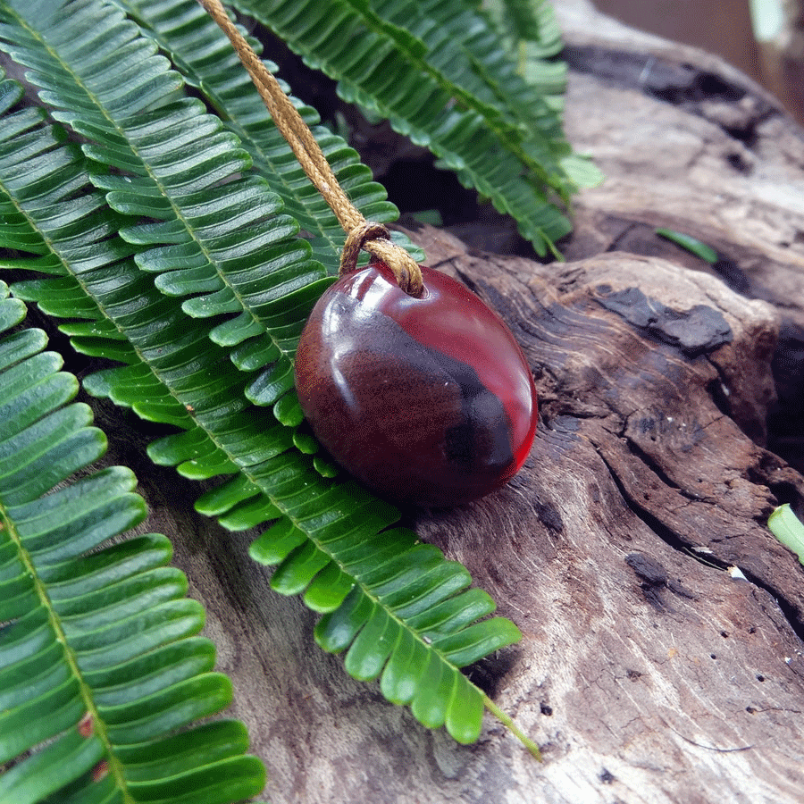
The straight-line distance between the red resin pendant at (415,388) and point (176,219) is 0.040 m.
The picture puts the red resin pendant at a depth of 0.123 m.
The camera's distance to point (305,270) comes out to 0.138 m.
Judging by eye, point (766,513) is 0.144 m from the camera.
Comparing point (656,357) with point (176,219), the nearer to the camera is point (176,219).
